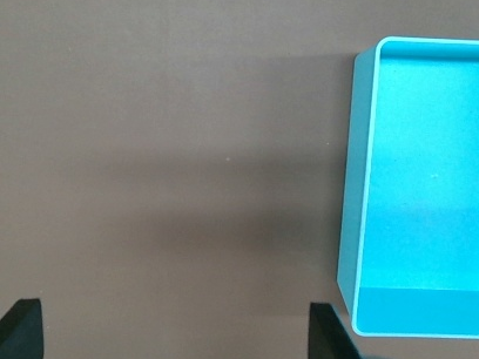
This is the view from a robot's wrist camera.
How far is it from the fingertips to the bin at x=361, y=171 in inches? Format: JSON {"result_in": 14.6}
